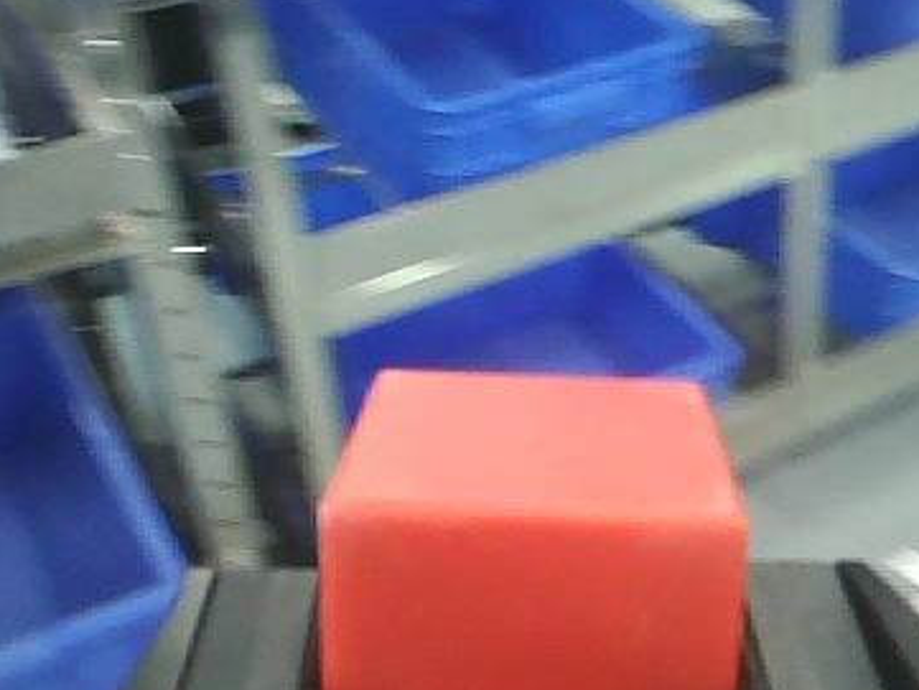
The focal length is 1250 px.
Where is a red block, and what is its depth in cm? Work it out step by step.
Location: (530, 635)
Edge pixels: (320, 615), (744, 633)
Span in the image = √((744 − 320)² + (633 − 615)²) = 424 px
Actual span ≈ 3.4 cm
Depth = focal length × actual span / span in the image = 1250 × 3.4 / 424 = 10.0 cm
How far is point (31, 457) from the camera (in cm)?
134.7
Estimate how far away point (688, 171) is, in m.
1.317
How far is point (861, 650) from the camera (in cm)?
9.9
